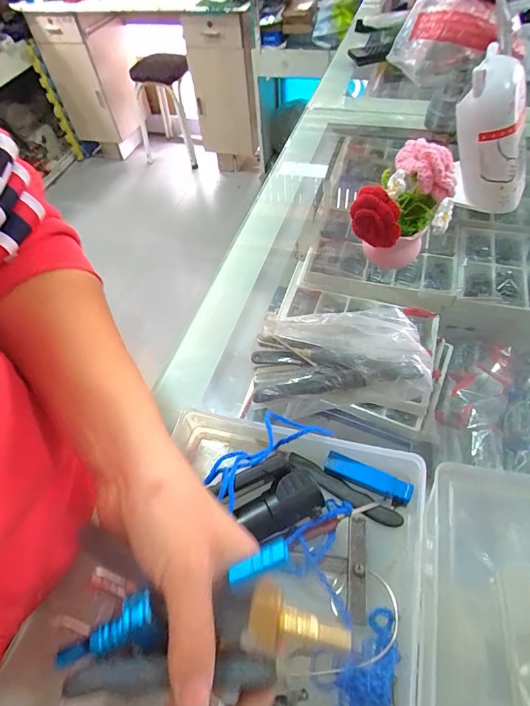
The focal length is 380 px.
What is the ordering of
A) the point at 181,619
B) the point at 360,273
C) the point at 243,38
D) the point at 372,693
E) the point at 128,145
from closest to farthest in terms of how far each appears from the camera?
the point at 181,619 < the point at 372,693 < the point at 360,273 < the point at 243,38 < the point at 128,145

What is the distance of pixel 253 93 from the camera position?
1698 mm

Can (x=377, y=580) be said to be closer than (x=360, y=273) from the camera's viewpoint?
Yes

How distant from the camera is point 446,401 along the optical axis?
57.3 cm

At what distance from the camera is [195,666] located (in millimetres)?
157

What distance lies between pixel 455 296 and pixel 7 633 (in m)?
0.62

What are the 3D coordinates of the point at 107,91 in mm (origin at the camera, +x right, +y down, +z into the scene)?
(-723, -1207, 1764)

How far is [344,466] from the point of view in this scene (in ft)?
0.90

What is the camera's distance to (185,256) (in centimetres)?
225.4

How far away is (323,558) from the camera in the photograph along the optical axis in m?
0.25

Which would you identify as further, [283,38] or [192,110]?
[192,110]

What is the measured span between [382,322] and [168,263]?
217.4cm

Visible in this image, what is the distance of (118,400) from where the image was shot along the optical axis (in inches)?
7.81

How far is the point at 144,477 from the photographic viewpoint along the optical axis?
179mm

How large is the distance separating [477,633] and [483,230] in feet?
1.90

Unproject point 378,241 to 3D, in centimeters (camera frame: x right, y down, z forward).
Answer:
(10.6, -10.5, 35.9)

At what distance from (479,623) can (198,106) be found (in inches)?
80.29

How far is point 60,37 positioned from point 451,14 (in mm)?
1718

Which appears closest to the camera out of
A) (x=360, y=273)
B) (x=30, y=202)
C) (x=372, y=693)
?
(x=372, y=693)

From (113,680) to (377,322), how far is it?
0.895 ft

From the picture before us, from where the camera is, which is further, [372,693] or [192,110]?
[192,110]

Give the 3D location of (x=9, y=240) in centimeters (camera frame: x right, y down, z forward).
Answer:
(-15.4, -6.8, 23.1)

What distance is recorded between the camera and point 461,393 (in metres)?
0.57
